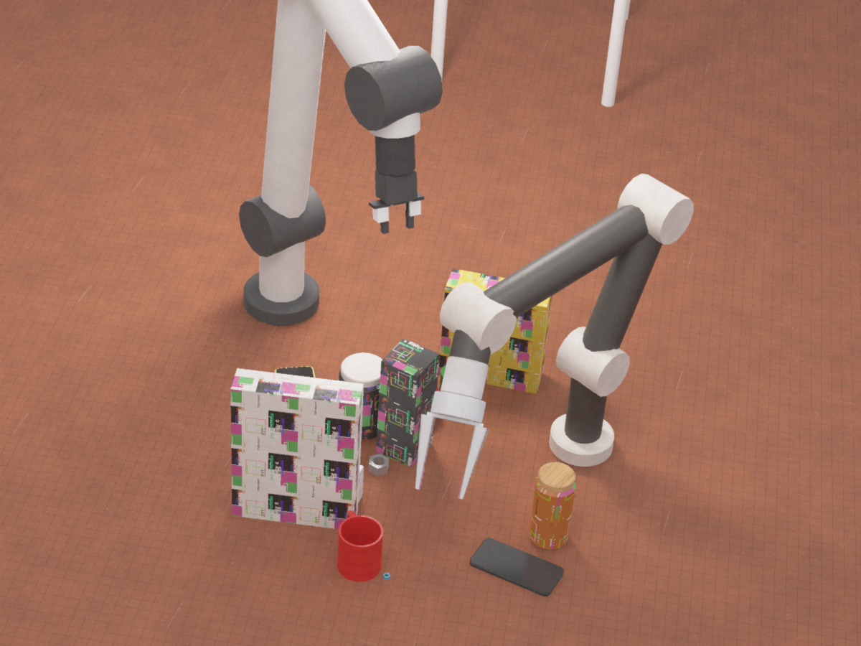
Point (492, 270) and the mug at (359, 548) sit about 0.87 m from each other.
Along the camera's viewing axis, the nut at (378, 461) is 3.27 m out.
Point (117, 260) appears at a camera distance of 3.67 m.
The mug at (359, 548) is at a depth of 3.01 m.
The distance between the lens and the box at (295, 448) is 3.05 m.
